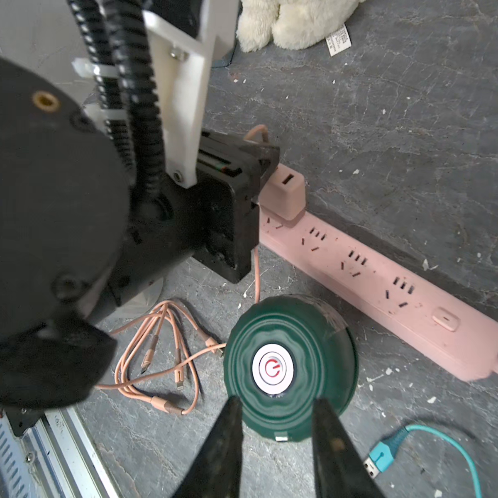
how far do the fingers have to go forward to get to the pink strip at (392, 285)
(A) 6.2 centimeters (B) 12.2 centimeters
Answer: (B)
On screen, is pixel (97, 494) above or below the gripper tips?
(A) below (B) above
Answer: (A)
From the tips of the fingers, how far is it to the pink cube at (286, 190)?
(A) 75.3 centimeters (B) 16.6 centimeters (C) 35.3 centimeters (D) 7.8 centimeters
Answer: (B)
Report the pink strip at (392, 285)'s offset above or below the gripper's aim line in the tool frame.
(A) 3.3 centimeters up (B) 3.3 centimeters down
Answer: (B)
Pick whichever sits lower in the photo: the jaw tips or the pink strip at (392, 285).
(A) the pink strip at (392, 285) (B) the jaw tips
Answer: (B)
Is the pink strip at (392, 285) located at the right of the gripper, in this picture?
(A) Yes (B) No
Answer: (A)
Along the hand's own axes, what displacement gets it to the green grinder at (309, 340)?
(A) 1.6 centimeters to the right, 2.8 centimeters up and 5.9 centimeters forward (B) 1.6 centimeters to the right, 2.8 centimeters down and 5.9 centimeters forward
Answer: (B)
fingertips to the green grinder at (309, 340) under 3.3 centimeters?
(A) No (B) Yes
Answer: (A)
